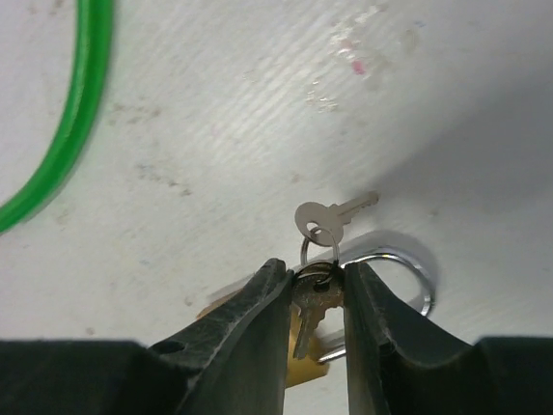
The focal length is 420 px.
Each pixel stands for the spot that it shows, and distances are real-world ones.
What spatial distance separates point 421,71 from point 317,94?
4.1 centimetres

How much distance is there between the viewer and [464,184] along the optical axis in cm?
16.1

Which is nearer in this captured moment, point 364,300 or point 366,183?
point 364,300

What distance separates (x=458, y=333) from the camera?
7.32 inches

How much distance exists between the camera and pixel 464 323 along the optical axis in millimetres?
184

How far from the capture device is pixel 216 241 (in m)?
0.210

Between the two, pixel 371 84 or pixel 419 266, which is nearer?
pixel 371 84

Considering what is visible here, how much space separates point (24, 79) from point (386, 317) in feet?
0.673

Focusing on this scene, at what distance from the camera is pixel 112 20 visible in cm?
18.4

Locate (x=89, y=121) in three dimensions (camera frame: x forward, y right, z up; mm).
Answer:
(203, -85, 39)

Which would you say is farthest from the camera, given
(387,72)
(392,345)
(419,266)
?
(419,266)

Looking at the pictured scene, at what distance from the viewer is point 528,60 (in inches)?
5.43

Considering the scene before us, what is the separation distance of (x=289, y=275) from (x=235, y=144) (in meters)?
0.073

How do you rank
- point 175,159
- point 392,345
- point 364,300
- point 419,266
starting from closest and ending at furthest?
1. point 392,345
2. point 364,300
3. point 419,266
4. point 175,159

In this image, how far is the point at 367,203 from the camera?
176 mm

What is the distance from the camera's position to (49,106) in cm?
21.2

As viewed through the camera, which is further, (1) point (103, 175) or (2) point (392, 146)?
(1) point (103, 175)

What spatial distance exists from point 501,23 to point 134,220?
18.5 centimetres

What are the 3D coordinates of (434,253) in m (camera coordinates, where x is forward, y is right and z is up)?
(0.176, 0.069, -0.020)

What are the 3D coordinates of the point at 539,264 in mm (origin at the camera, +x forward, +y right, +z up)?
(162, 110, -24)

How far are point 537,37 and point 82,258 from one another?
0.240 m

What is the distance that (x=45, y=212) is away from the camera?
0.239 metres
